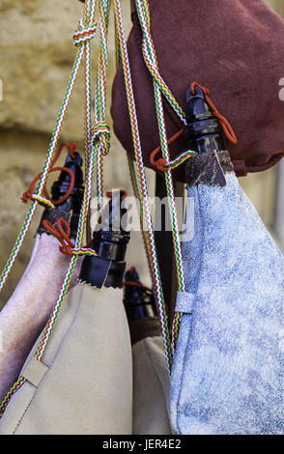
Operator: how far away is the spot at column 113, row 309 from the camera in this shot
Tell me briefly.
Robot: It's 57.6 cm away.
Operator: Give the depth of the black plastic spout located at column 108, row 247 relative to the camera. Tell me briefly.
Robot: Estimated at 58.5 cm.
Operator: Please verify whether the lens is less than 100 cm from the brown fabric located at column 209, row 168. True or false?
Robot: True.
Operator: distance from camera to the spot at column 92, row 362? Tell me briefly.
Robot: Depth: 55.7 cm.
